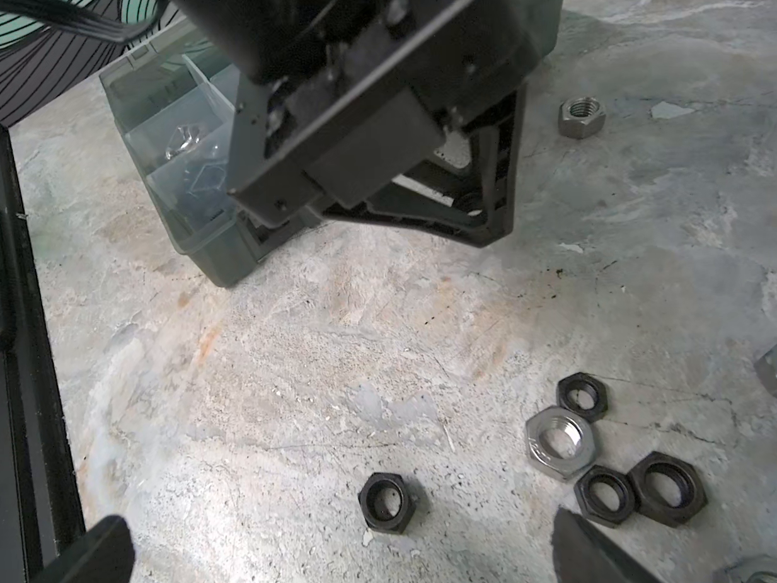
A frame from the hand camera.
<question>If the photo were mistakenly rotated 180 degrees and then flipped top-to-bottom, which side of centre would the black nut at (x=657, y=463) be on, right or left?</question>
<answer>left</answer>
<question>Which side should I shove the black nut at (x=657, y=463) from, right or left, so it slides out of the frame across the more distant side edge?</question>
<answer>right</answer>
